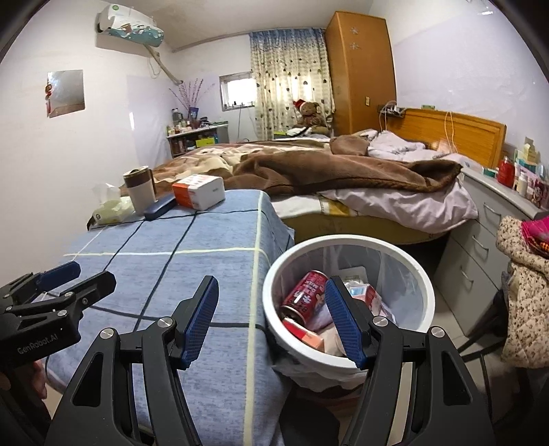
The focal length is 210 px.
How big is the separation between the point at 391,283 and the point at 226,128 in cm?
281.0

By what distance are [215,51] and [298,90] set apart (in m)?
1.288

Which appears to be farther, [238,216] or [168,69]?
[168,69]

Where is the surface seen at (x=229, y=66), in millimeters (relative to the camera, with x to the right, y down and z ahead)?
(-528, -2151, 2178)

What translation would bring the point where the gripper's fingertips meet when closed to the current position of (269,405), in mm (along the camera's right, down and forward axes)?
(0, 142, 29)

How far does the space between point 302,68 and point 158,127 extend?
6.340 ft

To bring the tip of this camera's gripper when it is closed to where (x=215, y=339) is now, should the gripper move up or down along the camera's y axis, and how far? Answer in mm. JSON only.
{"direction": "down", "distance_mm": 89}

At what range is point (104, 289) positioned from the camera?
4.65 inches

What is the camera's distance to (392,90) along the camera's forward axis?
5.039 ft

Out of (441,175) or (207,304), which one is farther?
(441,175)

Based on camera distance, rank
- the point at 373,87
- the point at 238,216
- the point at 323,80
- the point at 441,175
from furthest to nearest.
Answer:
the point at 323,80
the point at 373,87
the point at 441,175
the point at 238,216

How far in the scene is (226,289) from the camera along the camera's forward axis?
282mm

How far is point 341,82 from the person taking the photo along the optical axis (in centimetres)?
175.8

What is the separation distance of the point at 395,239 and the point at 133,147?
2257mm

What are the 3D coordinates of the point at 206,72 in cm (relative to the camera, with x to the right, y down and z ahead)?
(-84.7, -211.0, 221.3)

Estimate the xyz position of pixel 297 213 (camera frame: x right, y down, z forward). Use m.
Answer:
(0.098, -0.049, 0.723)

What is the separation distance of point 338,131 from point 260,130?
0.994 meters

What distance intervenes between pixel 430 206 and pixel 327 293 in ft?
2.463

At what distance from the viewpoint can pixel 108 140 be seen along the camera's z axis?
1327 millimetres

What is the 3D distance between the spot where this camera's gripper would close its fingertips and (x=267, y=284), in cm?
14.9

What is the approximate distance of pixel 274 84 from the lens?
88.69 inches

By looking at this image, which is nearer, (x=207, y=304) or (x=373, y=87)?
(x=207, y=304)

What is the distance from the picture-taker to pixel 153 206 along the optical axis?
0.532 m

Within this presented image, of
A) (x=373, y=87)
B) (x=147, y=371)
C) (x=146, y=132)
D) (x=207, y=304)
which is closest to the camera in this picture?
(x=147, y=371)

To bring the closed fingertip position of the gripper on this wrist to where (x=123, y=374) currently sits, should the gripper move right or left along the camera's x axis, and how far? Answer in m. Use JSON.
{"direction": "left", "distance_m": 0.054}

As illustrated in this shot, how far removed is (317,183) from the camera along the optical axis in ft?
2.505

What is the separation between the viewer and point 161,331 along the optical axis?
0.066 metres
